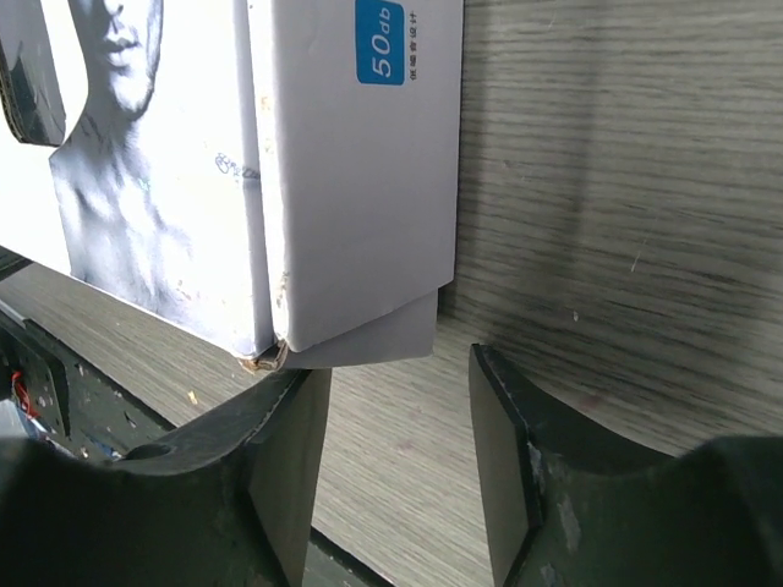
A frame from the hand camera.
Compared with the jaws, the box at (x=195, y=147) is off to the left.
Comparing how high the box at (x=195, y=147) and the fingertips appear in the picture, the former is higher.
